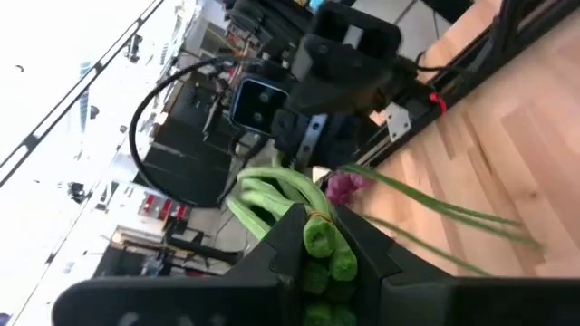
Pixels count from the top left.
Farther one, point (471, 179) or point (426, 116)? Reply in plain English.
Of point (471, 179) and point (426, 116), the more remote from the camera is point (426, 116).

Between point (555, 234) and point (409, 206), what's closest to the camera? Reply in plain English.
Of point (555, 234) and point (409, 206), the shallower in depth is point (555, 234).

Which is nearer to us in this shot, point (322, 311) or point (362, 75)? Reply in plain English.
Between point (362, 75) and point (322, 311), the nearer to the camera turns out to be point (322, 311).

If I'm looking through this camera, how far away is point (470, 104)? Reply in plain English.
From the viewpoint of this photo, point (470, 104) is 463 mm away.

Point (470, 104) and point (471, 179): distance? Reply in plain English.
The distance from point (470, 104) to point (471, 179) is 130 mm.

